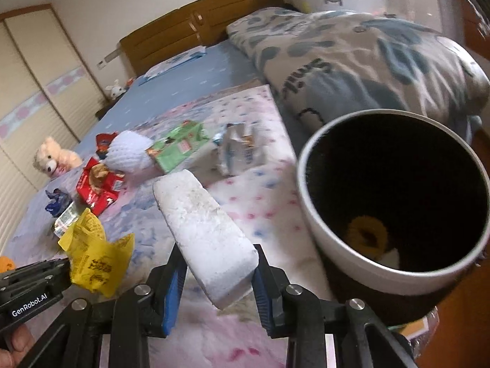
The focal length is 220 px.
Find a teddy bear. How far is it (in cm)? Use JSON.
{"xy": [51, 160], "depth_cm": 57.5}
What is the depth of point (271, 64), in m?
0.51
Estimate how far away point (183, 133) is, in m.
0.29
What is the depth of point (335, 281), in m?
0.12
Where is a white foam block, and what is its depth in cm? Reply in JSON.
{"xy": [221, 259], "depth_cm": 8.8}
